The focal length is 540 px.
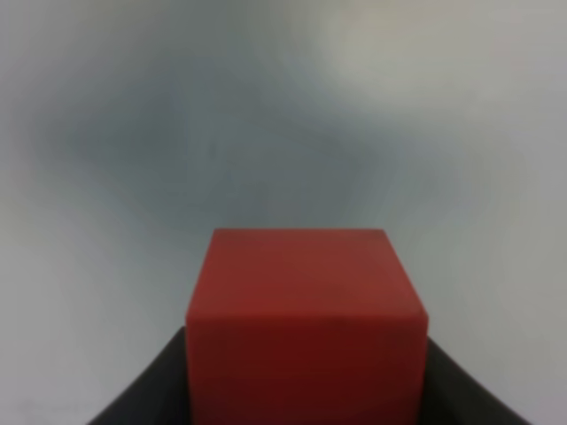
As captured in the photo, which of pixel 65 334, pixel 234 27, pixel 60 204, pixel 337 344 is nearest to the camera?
pixel 337 344

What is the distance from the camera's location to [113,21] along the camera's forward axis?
17.9cm

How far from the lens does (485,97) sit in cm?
18.5

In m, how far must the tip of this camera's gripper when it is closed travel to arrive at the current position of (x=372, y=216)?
0.088

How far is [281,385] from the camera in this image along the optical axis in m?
0.093

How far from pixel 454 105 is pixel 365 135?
31 millimetres

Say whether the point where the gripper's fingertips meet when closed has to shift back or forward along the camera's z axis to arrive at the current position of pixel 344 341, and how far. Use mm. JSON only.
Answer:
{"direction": "back", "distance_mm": 31}

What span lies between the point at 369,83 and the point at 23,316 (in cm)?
16.4

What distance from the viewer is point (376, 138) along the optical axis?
0.191 m

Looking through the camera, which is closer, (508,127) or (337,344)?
(337,344)

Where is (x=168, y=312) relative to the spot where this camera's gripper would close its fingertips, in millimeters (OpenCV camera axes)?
(-52, 9, 94)

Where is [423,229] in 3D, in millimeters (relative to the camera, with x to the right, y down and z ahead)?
(51, 5, 203)

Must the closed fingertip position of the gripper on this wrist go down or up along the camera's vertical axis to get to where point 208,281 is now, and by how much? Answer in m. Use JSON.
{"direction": "up", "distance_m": 0.018}

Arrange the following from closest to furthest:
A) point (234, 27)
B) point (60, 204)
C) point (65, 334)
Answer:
point (234, 27), point (60, 204), point (65, 334)

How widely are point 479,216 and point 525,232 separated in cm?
1.9

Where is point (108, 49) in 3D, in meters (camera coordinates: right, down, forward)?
(-0.060, -0.056, 0.182)

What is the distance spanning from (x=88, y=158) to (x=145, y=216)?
29 mm

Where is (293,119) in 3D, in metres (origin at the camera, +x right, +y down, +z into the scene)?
(0.002, -0.034, 0.189)

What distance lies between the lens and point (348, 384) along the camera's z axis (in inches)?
3.72

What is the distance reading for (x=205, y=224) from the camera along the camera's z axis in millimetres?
204

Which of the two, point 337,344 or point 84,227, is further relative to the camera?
point 84,227

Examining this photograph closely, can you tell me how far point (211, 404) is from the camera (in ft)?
0.307

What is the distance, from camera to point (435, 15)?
0.577 feet

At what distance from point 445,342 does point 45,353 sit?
0.543 ft

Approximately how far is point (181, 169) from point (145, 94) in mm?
29

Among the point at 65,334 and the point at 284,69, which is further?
the point at 65,334

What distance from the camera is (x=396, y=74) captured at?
0.183 meters
